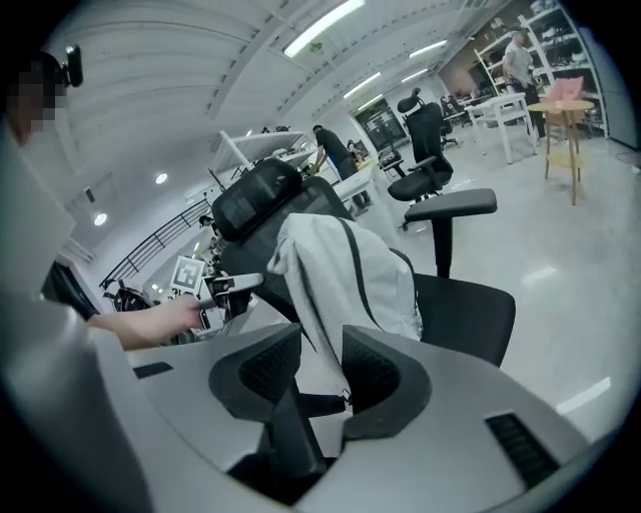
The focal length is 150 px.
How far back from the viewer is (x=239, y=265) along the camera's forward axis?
50.4 centimetres

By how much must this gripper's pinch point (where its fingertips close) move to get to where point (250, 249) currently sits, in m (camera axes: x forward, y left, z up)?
(0.417, 0.254, 0.056)

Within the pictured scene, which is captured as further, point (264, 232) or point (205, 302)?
point (264, 232)

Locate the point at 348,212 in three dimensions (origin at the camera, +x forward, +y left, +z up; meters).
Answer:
(0.598, -0.105, 0.154)

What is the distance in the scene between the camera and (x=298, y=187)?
569mm

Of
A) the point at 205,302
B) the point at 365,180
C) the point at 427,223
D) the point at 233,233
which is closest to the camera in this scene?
the point at 205,302

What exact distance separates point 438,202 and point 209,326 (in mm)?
600

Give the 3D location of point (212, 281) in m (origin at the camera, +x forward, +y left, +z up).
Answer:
(0.266, 0.223, -0.062)

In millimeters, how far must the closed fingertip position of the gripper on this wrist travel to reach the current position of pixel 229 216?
502

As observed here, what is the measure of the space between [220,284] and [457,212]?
1.750 feet

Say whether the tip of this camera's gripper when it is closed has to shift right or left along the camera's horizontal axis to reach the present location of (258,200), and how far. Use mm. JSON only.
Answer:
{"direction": "left", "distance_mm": 225}

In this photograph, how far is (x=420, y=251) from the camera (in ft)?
4.009

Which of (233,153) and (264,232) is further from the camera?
(233,153)

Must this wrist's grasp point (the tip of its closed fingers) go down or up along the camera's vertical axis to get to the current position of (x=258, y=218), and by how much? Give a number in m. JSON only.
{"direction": "up", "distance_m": 0.172}

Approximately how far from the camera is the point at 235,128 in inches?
82.04

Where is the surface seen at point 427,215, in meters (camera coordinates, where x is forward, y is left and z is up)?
(0.340, -0.271, 0.090)

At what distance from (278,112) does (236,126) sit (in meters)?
1.386

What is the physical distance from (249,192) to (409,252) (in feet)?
4.455

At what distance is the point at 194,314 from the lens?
0.236 m

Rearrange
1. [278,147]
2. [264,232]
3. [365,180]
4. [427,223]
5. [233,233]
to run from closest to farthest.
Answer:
[233,233]
[264,232]
[365,180]
[427,223]
[278,147]

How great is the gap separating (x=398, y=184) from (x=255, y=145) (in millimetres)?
1846

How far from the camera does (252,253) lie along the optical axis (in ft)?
1.710

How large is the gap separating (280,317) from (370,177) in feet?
5.515

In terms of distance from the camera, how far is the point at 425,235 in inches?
52.16

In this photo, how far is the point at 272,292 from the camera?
0.489 m

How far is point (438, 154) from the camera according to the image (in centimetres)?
97.2
